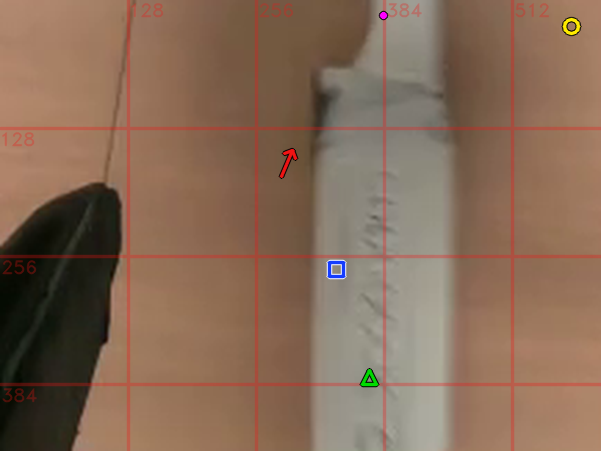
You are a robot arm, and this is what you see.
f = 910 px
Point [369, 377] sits 27.7 cm from the camera.
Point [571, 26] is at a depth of 32.3 cm.
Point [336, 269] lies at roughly 29.1 cm from the camera.
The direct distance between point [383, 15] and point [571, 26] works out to 7.2 cm.
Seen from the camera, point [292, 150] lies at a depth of 31.5 cm.
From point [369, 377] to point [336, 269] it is 3.7 cm.
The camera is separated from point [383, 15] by 30.8 cm.
